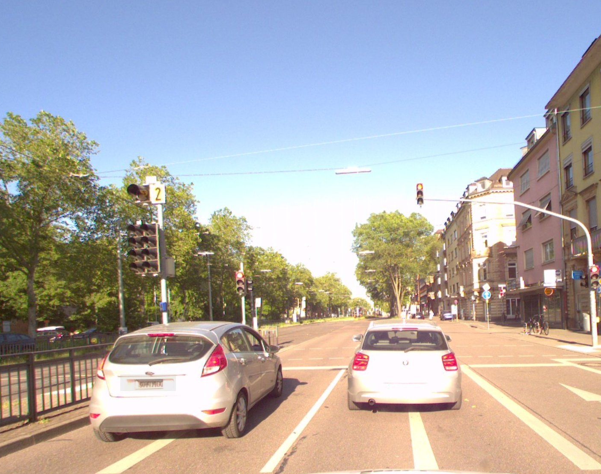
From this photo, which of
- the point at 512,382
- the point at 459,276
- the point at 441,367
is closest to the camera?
the point at 441,367

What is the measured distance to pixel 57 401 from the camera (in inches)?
308

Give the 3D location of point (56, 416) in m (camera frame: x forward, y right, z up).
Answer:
(6.31, -3.34, -2.52)

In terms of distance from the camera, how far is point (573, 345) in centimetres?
1433

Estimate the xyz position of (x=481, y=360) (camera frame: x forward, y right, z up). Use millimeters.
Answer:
(11253, 5395, -3578)

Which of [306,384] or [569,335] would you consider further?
[569,335]

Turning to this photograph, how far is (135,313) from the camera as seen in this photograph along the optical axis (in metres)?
41.7

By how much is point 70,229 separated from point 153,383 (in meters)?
40.3

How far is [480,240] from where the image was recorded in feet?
159

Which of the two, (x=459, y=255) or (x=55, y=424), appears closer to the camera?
(x=55, y=424)

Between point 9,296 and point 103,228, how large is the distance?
16195mm

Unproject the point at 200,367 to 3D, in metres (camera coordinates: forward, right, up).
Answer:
(4.90, -1.11, -1.49)

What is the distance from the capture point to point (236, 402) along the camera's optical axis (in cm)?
502

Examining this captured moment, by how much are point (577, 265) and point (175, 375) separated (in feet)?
80.6

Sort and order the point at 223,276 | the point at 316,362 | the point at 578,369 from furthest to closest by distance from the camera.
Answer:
the point at 223,276 > the point at 316,362 > the point at 578,369

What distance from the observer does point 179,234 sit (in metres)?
47.1

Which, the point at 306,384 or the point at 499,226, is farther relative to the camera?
the point at 499,226

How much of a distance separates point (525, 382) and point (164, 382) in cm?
681

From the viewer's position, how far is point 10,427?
581 centimetres

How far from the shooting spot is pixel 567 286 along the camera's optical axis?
23086 millimetres

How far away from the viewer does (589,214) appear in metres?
21.0

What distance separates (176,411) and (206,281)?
57648mm

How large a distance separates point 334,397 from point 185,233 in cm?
4172
